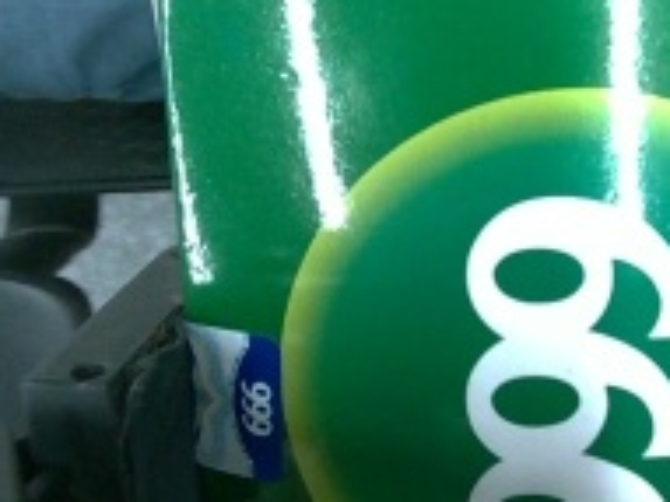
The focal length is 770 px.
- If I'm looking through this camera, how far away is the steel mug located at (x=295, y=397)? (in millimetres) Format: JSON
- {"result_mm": null}
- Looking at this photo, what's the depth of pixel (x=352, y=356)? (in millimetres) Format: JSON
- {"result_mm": 66}
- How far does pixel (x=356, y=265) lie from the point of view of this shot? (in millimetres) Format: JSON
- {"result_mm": 64}
